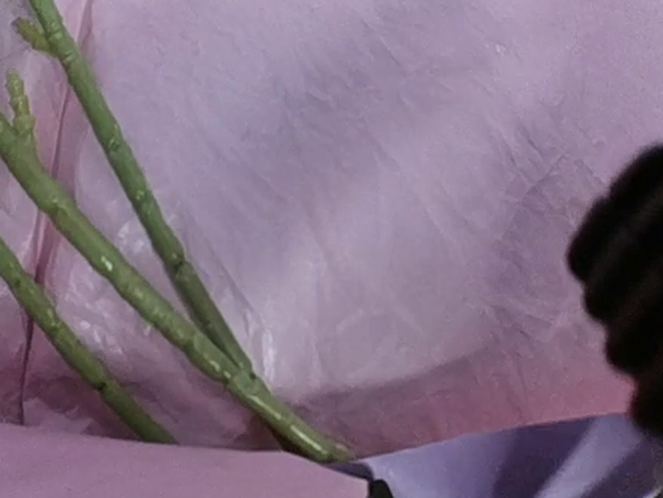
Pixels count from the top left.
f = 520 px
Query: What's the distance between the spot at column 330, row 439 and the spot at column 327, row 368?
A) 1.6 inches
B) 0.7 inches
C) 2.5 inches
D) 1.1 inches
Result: B)
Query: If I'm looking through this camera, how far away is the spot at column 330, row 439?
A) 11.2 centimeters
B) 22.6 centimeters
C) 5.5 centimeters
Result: A)
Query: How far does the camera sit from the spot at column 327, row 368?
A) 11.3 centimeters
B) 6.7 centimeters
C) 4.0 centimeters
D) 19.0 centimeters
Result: A)
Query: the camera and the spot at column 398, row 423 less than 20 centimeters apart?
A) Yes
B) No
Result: A)
